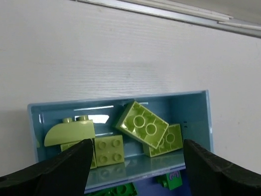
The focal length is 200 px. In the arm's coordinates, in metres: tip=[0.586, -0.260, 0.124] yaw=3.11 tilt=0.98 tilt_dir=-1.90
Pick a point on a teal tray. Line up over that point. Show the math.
Teal tray: at (195, 115)
Where the gripper would land: (113, 138)
Gap right in the image ≈ 0.085 m
Gap up in the image ≈ 0.026 m
Image right, in the arm's axes = (cos(yaw), sin(yaw)) = (cos(3.11), sin(3.11)) = (-1.000, 0.032)
Image up, in the arm's axes = (-sin(yaw), cos(yaw)) = (-0.032, -1.000)
Move = gap right · image right + gap up · image up = 0.085 · (-1.000, 0.032) + 0.026 · (-0.032, -1.000) = (-0.086, -0.023) m
Target = tip + move = (0.586, -0.260) + (-0.086, -0.023) = (0.500, -0.283) m
Length of the move = √((-0.086)² + (-0.023)²) = 0.089 m
Lined up before moving (within 0.02 m)? 0.089 ≥ 0.02, so no
